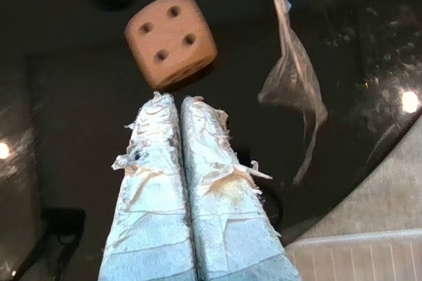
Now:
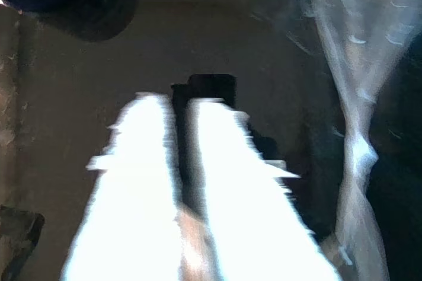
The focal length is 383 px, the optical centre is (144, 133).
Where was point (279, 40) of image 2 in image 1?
out of view
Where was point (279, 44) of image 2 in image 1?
out of view
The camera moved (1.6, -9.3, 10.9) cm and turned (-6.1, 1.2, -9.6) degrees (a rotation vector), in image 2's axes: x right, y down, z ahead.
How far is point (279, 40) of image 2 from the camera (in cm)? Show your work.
Same point in image 1: out of view, so can't triangulate
Depth by eye ≈ 18.6 cm
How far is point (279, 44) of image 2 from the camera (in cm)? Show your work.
Same point in image 1: out of view, so can't triangulate
Depth by eye ≈ 18.6 cm
